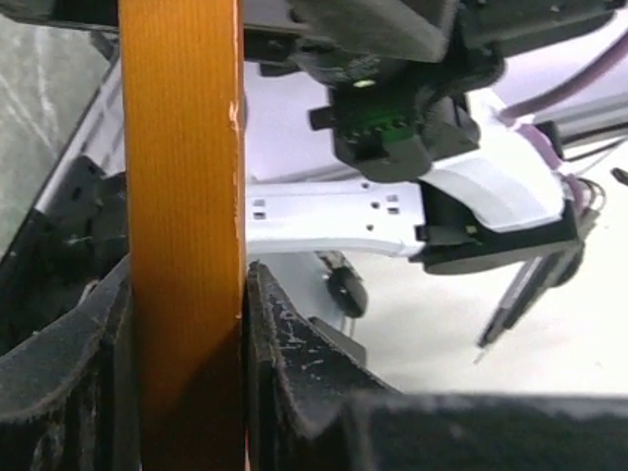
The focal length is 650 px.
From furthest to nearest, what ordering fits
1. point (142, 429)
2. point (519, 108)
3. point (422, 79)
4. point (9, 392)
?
point (519, 108), point (422, 79), point (142, 429), point (9, 392)

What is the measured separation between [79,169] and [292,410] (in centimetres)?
59.5

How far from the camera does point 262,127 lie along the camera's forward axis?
826 millimetres

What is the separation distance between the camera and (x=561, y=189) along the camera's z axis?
0.466m

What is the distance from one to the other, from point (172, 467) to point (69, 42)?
2.021 feet

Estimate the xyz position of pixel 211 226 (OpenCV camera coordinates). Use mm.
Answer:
(-18, -2, 112)

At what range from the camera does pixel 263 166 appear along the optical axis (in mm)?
872

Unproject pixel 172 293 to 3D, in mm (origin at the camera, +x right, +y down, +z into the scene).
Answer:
(-25, 10, 114)

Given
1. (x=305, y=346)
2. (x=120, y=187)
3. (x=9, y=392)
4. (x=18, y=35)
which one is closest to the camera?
(x=9, y=392)

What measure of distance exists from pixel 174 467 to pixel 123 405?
0.026 metres

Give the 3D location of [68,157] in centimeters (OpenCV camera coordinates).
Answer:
(-24.3, -7.6, 60.9)

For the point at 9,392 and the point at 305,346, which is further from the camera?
the point at 305,346

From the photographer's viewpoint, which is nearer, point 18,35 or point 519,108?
point 519,108

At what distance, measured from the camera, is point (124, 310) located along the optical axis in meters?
0.107

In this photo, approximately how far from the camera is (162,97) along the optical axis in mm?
105

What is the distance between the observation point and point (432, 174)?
0.387 metres

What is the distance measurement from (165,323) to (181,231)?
18 mm

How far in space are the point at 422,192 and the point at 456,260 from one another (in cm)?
5.8

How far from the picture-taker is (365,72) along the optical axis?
0.849ft

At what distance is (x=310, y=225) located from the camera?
1.671 feet

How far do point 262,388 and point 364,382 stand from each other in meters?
0.017

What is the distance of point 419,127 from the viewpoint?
0.283 meters

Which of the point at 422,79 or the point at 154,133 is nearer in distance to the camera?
the point at 154,133
